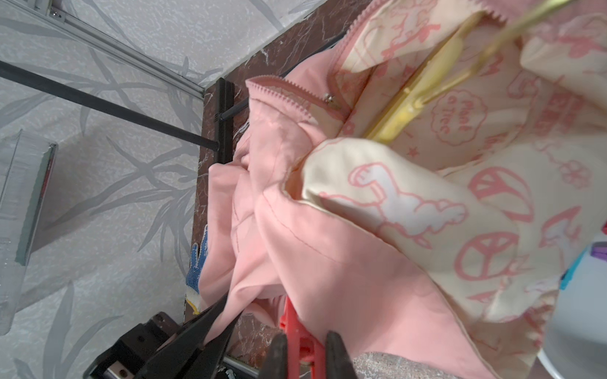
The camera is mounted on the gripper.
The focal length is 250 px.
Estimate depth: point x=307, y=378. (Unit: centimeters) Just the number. 6.8
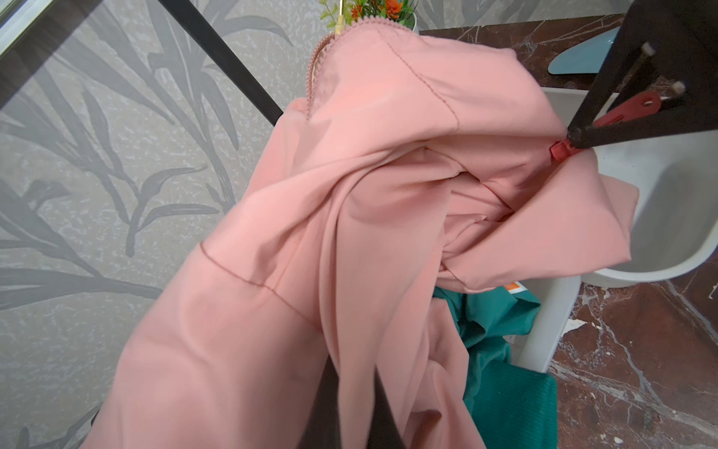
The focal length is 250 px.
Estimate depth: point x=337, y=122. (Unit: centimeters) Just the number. 10.8
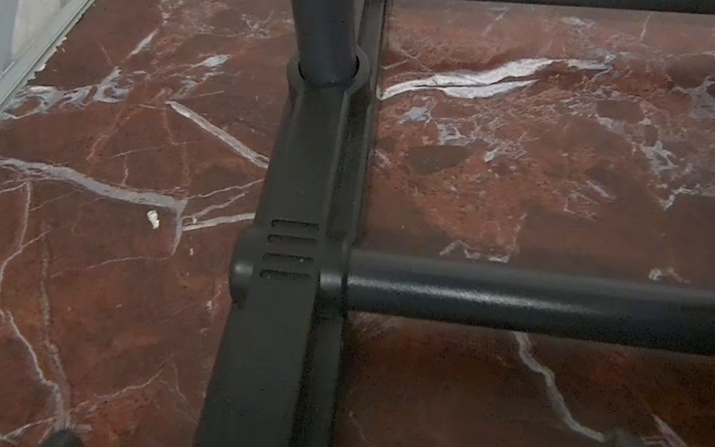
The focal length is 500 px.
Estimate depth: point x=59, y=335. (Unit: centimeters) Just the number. 18.0
